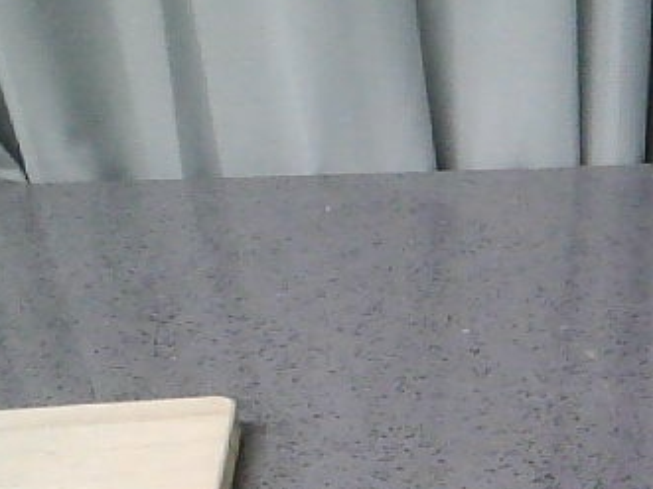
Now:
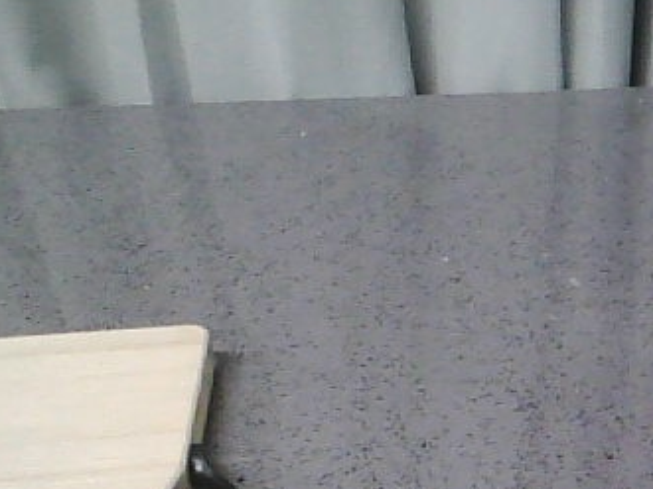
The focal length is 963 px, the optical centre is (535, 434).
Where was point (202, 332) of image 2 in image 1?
[228, 402]
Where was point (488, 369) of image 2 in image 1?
[506, 440]
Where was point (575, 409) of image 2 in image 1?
[591, 480]
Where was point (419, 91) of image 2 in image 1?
[440, 167]
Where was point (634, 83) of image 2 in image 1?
[649, 160]
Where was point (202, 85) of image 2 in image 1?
[231, 160]
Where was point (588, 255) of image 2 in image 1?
[605, 327]
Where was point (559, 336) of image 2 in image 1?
[576, 407]
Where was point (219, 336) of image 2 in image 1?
[245, 406]
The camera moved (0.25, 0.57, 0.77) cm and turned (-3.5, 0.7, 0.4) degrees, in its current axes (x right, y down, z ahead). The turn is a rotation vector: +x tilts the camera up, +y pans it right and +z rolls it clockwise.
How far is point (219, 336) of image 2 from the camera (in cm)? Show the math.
In image 1: (245, 406)
Lens distortion: small
With the camera's turn undone = (245, 406) rotated by (3.5, -0.7, -0.4) degrees = (231, 349)
Parallax in y = 349 − 336 = 13 px
Pixels from centre = 349 − 434 = -85 px
Depth = (focal length × move down − pixels from centre × move ahead) / parallax = (963 × 0.57 − (-85) × 0.77) / 13 = (548.91 − (-65.45)) / 13 = 614.36 / 13 = 47.3 cm
